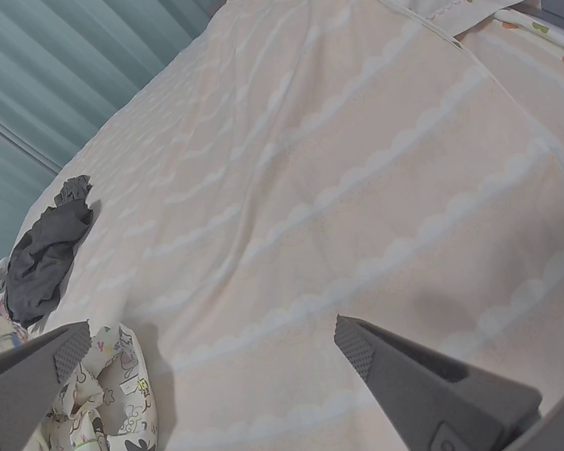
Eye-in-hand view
What's the distance from my viewpoint to the spot at pixel <360, 124>? Tell me briefly.
It's 24.6 centimetres away.

Along the viewing direction, how far away is the spot at pixel <24, 50>? Tell me briefly.
Somewhere near 73.9 centimetres.

Say the depth of the spot at pixel <245, 401>. Tell me briefly.
Estimated at 19.6 centimetres.

